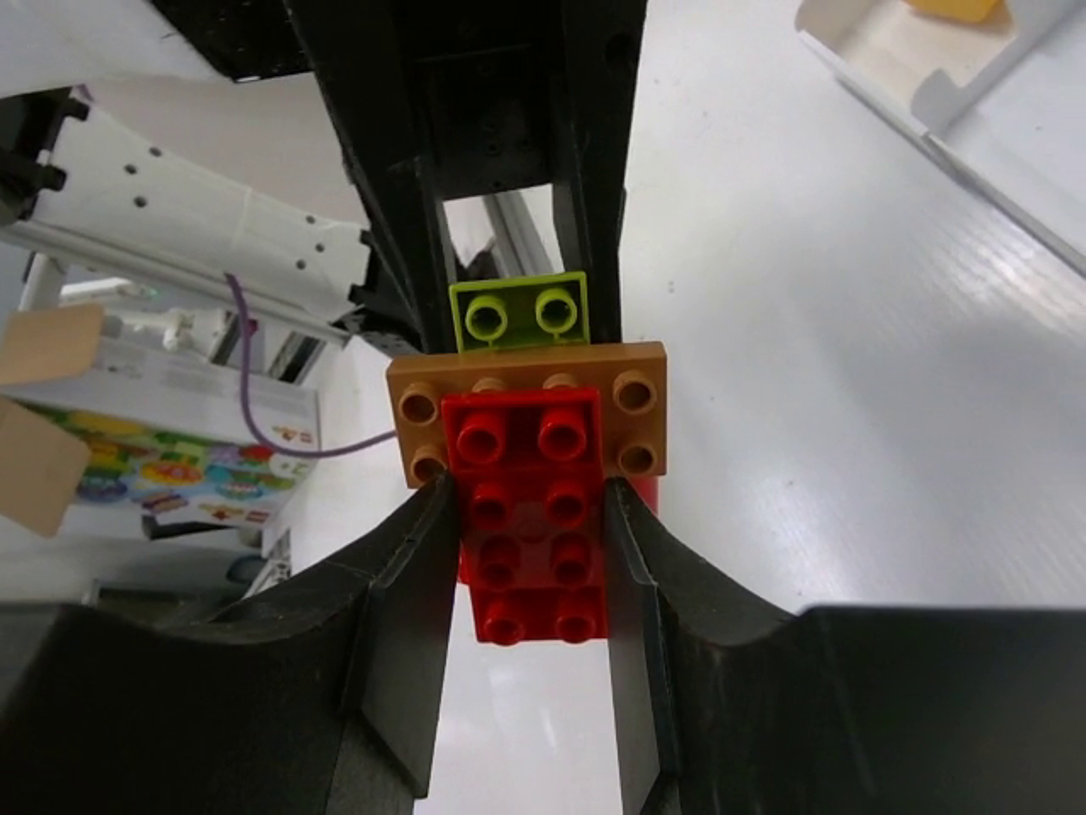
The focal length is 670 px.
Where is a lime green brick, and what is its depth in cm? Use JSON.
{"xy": [518, 313], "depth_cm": 15.9}
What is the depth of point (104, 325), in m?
0.764
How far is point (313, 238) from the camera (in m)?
0.472
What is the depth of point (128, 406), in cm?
71.5
